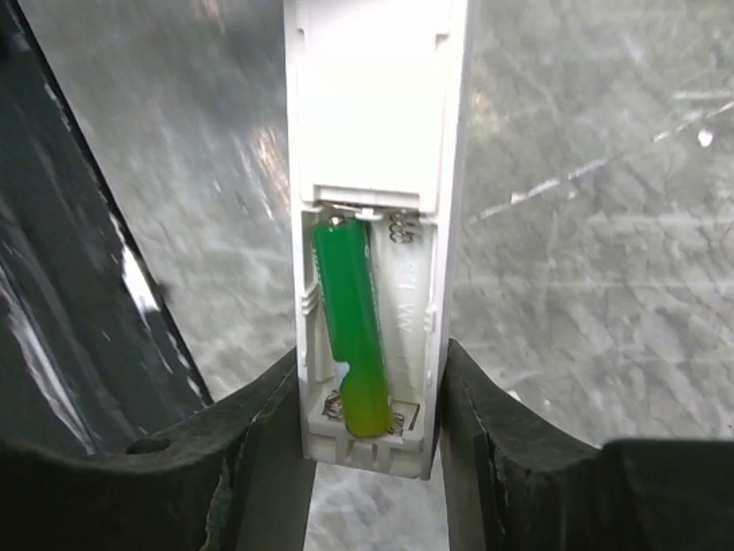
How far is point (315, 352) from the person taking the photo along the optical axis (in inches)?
4.38

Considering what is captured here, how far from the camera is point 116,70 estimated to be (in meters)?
0.25

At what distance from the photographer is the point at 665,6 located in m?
0.22

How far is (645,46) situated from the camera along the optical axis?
0.22 metres

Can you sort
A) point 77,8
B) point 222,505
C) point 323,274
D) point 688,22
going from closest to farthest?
point 222,505 < point 323,274 < point 688,22 < point 77,8

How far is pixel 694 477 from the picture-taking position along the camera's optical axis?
31mm

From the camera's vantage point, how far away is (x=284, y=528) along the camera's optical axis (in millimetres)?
99

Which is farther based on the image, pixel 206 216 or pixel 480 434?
pixel 206 216

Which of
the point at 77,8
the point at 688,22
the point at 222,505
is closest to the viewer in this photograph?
the point at 222,505

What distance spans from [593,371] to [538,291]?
0.150 ft

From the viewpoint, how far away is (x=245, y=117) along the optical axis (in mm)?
244

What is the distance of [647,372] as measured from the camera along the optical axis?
23.5 cm

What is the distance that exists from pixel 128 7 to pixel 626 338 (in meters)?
0.27

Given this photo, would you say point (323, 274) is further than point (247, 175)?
No

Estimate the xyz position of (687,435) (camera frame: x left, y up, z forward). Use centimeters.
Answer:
(-15.0, -7.5, 23.6)

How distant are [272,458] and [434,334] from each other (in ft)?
0.13

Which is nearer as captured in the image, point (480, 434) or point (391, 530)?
point (480, 434)

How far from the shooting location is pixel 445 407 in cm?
11.8

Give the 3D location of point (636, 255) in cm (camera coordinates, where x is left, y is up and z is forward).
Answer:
(-12.1, 0.9, 23.0)

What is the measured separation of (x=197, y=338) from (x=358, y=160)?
0.19 metres

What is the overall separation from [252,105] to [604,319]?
0.19 meters

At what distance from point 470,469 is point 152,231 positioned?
0.22 meters

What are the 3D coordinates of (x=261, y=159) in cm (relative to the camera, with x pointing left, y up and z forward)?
(4.8, 5.3, 24.5)
